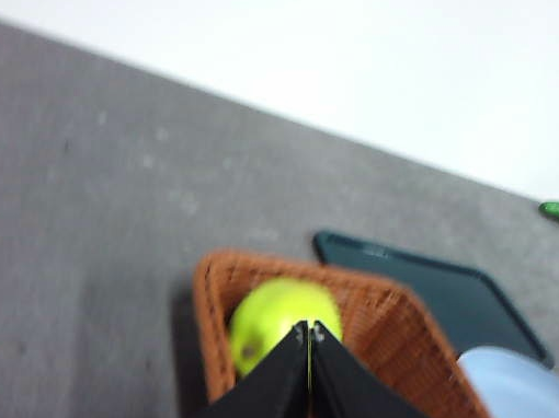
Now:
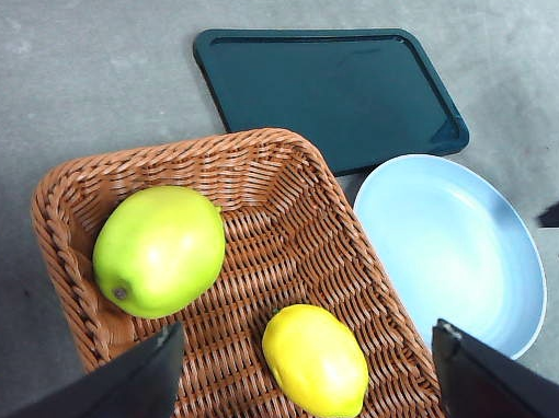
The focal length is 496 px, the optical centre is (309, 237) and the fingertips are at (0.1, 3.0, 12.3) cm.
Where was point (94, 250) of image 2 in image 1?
[233, 313]
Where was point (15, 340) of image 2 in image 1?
[128, 398]
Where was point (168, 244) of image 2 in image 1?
[298, 313]
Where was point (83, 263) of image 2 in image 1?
[223, 321]
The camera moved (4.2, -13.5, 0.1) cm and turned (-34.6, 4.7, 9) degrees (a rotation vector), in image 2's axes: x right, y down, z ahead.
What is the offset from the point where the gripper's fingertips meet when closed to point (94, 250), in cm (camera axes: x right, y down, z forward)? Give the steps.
Same point in image 1: (233, 313)
Lens distortion: small
Without the rotation = (233, 313) rotated by (34.6, -4.7, -9) degrees = (169, 13)
Shift in y = 13 - 250 = -237 px
Pixels from centre = 13 - 237 = -224 px
Depth = (focal length × move down - pixels from centre × move ahead) / shift = (496 × (-13.5) - (-224) × 0.1) / (-237) = (-6696 - (-22.4)) / (-237) = -6673.6 / (-237) = 28.2 cm
Right of the camera = (x - centre x) × depth / focal length = (94 - 309) × 28.2 / 496 = -12.2 cm
Down from the camera = (y - centre y) × depth / focal length = (250 - 237) × 28.2 / 496 = 0.7 cm
From the fingertips = (right, down, depth) - fingertips = (-12.2, 0.7, 28.2) - (0.1, 3.0, 12.3) = (-12.3, -2.3, 15.9) cm
Would closing now pinch that exact spot? no
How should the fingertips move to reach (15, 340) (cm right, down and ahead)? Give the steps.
Same point in image 1: (128, 398)
Lens distortion: small
Without the rotation = (128, 398) rotated by (34.6, -4.7, -9) degrees = (89, 121)
Shift in y = 121 - 340 = -219 px
Pixels from centre = 121 - 237 = -116 px
Depth = (focal length × move down - pixels from centre × move ahead) / shift = (496 × (-13.5) - (-116) × 0.1) / (-219) = (-6696 - (-11.6)) / (-219) = -6684.4 / (-219) = 30.5 cm
Right of the camera ≈ -17.9 cm
Down from the camera ≈ 6.3 cm
From the fingertips = (right, down, depth) - fingertips = (-17.9, 6.3, 30.5) - (0.1, 3.0, 12.3) = (-18.0, 3.3, 18.2) cm
Would closing now pinch that exact spot? no
